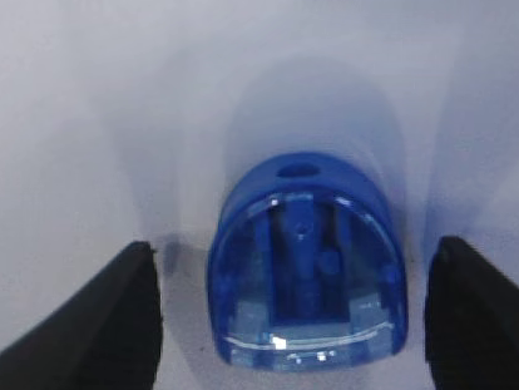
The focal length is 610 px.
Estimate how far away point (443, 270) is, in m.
0.11
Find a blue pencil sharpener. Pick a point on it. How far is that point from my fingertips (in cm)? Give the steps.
Where the fingertips would meet: at (289, 257), depth ≈ 12.1 cm
Blue pencil sharpener: at (306, 270), depth ≈ 11.1 cm
Ahead = object depth - fingertip depth = 11.1 - 12.1 = -1.0 cm
Right of the fingertips ≈ 0.3 cm
Down from the fingertips ≈ 0.0 cm
Distance = sqrt(ahead^2 + right^2 + down^2) = sqrt((-1.0)^2 + 0.3^2 + 0.0^2) = 1.0 cm
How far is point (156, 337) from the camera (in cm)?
11.4
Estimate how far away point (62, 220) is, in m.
0.13
